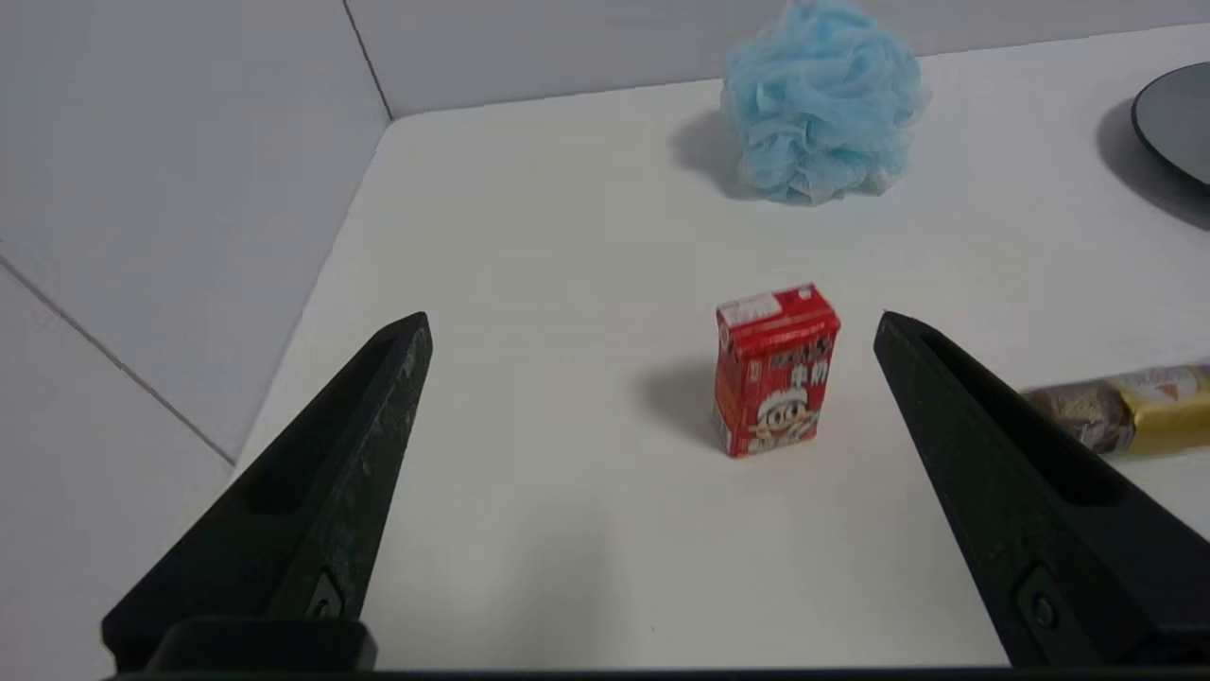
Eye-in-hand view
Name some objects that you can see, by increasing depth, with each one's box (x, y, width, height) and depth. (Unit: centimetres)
- small red box: [715, 285, 124, 173]; 26.4 cm
- blue bath pouf: [721, 0, 208, 204]; 39.6 cm

